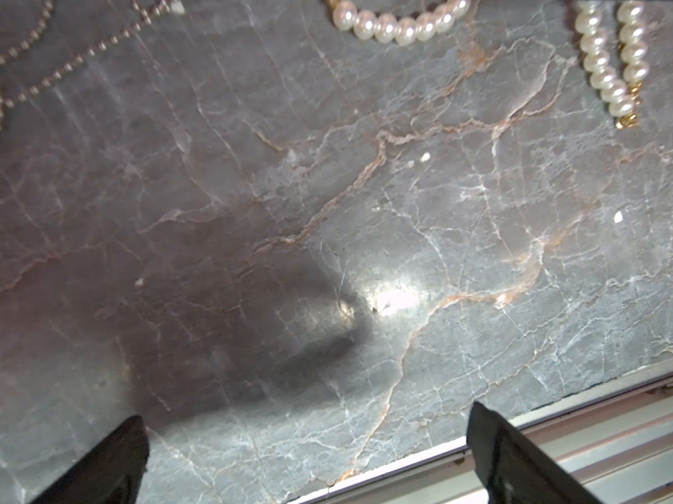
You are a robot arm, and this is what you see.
Input: Compute the depth of point (436, 109) in camera coordinates. Measure in cm.
Output: 12.6 centimetres
Input: Estimate how far from the lens point (324, 178) is. Measure in cm.
Output: 11.8 centimetres
Input: Please tell me the depth of point (589, 480) as seen from the camera. Measure in cm.
Output: 18.5 centimetres
